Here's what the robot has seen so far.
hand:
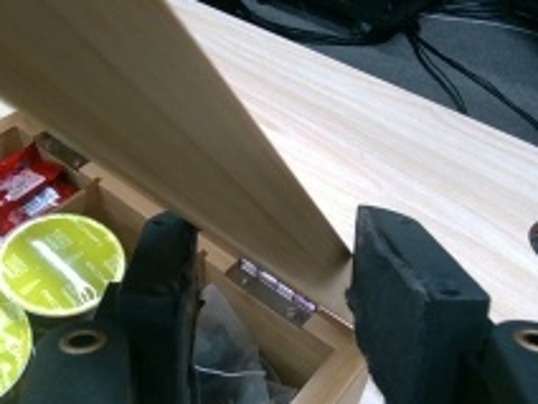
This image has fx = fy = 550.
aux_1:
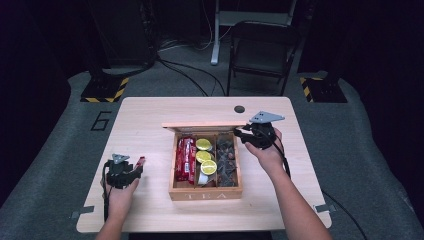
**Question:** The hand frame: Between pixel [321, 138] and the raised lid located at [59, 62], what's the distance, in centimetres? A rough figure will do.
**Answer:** 38

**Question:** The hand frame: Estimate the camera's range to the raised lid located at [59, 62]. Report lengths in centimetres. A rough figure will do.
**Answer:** 5

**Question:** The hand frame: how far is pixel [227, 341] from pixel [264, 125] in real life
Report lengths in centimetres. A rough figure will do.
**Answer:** 25

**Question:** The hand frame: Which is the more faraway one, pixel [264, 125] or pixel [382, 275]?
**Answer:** pixel [264, 125]

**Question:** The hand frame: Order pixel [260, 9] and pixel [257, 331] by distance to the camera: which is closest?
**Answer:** pixel [257, 331]

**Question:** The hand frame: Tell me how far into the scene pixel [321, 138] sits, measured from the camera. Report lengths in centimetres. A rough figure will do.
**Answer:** 42

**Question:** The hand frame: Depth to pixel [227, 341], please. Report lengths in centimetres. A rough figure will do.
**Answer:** 20

